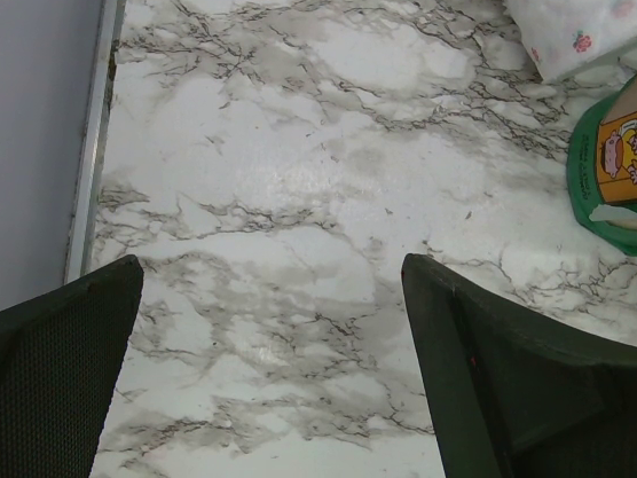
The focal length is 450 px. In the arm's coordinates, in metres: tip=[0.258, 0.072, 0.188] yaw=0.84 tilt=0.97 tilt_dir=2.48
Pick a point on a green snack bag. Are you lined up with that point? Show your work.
Green snack bag: at (612, 157)
Going straight down, the gripper lands at: (307, 256)
Gap right in the picture ≈ 0.179 m
Gap up in the picture ≈ 0.055 m
Picture right, in the arm's axes = (cos(yaw), sin(yaw)) = (cos(0.84), sin(0.84)) = (0.667, 0.745)
Picture up, in the arm's axes = (-sin(yaw), cos(yaw)) = (-0.745, 0.667)
Move = gap right × picture right + gap up × picture up = 0.179 × (0.667, 0.745) + 0.055 × (-0.745, 0.667) = (0.078, 0.170) m
New position = tip + move = (0.258, 0.072) + (0.078, 0.170) = (0.336, 0.242) m
Distance to move = √(0.078² + 0.170²) = 0.187 m
Lined up (within 0.02 m)? 0.187 ≥ 0.02, so no
